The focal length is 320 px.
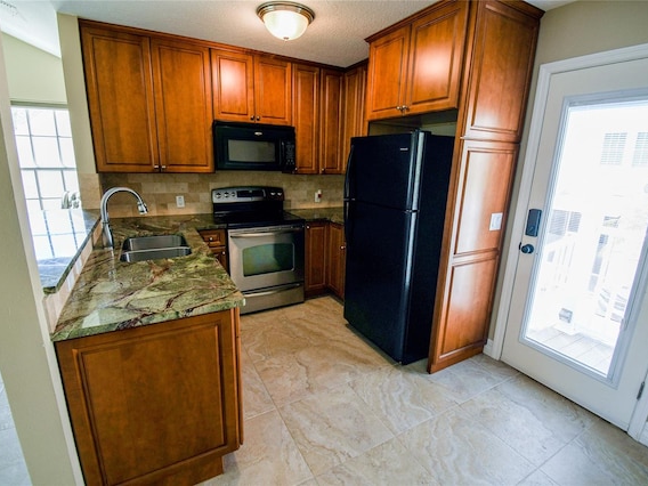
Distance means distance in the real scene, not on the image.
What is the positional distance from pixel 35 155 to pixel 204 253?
4.17 metres

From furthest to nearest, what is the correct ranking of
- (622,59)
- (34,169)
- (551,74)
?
(34,169)
(551,74)
(622,59)

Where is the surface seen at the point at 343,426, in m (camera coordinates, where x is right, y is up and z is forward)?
(0.12, -1.06, 1.85)

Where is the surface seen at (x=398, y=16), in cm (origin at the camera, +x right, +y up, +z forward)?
(51, 154, 218)

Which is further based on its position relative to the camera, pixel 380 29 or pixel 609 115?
pixel 380 29

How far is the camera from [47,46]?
12.2ft

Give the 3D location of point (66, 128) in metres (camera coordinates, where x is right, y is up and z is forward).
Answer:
(-3.56, 1.59, 4.47)

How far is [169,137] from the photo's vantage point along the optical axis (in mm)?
2802

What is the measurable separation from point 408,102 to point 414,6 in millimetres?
558

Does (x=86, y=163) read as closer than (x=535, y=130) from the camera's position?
No

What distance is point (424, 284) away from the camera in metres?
2.31

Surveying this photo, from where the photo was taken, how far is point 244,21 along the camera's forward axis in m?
2.34

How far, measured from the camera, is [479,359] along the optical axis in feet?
8.26

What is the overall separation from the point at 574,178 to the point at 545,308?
0.89 metres

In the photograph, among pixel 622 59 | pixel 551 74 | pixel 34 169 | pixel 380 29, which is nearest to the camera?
pixel 622 59

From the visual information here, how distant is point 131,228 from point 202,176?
0.92 m

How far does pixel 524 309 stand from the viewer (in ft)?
7.56

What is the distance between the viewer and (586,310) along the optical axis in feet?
6.59

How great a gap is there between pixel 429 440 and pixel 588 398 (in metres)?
1.11

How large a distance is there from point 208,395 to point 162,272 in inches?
26.2

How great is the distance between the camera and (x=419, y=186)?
2072 mm

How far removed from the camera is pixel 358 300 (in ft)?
8.97

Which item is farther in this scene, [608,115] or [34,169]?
[34,169]
